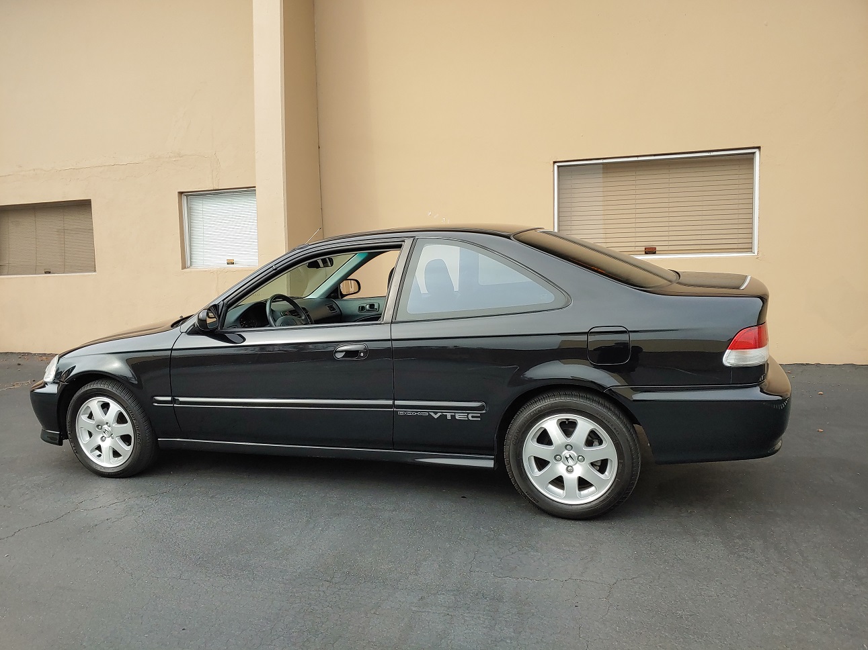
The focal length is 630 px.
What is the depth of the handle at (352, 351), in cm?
303.4
